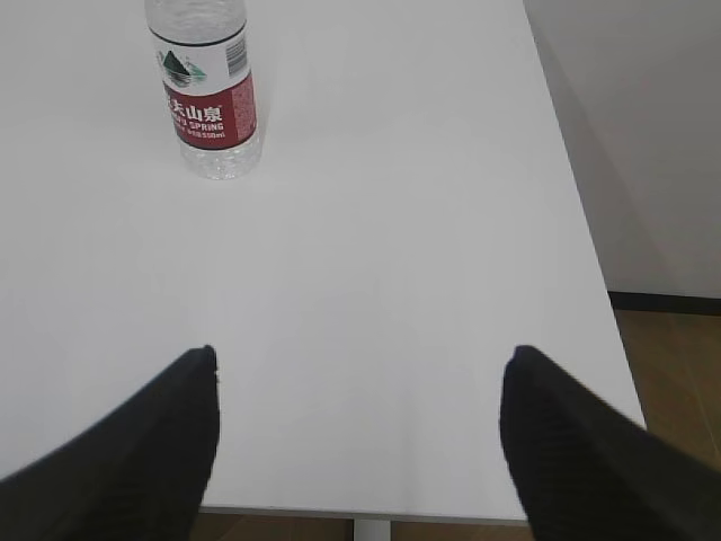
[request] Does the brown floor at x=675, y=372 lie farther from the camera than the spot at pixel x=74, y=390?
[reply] Yep.
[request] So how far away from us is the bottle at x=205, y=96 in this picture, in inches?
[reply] 15.2 inches.
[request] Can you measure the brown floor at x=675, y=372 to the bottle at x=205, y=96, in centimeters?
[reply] 126.3 centimeters.
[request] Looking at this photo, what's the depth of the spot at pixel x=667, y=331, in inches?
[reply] 52.3 inches.
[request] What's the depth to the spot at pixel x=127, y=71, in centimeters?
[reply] 52.3 centimeters.
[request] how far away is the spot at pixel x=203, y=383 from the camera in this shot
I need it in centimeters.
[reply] 10.6 centimeters.
